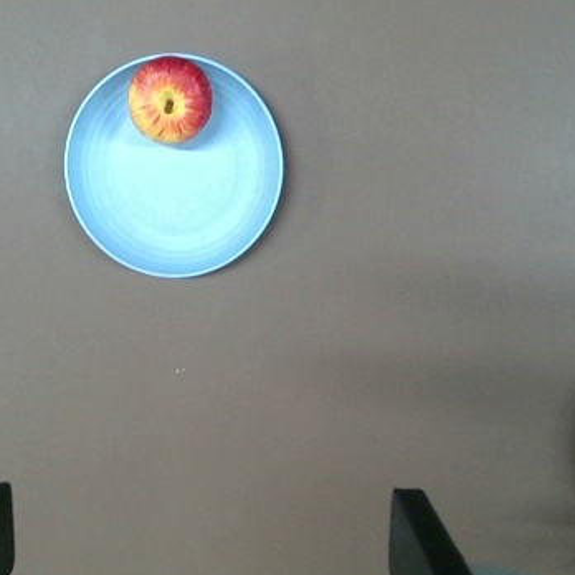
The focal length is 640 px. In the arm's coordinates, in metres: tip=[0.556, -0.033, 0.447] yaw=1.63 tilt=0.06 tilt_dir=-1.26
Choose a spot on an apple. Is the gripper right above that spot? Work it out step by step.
Apple: at (169, 99)
Spot straight below the gripper: (262, 299)
Gap right in the image ≈ -0.074 m
Gap up in the image ≈ 0.177 m
Image right, in the arm's axes = (cos(yaw), sin(yaw)) = (cos(1.63), sin(1.63)) = (-0.059, 0.998)
Image up, in the arm's axes = (-sin(yaw), cos(yaw)) = (-0.998, -0.059)
Move = gap right × image right + gap up × image up = -0.074 × (-0.059, 0.998) + 0.177 × (-0.998, -0.059) = (-0.172, -0.084) m
New position = tip + move = (0.556, -0.033) + (-0.172, -0.084) = (0.384, -0.117) m
Length of the move = √((-0.172)² + (-0.084)²) = 0.191 m
Lined up (within 0.02 m)? 0.191 ≥ 0.02, so no
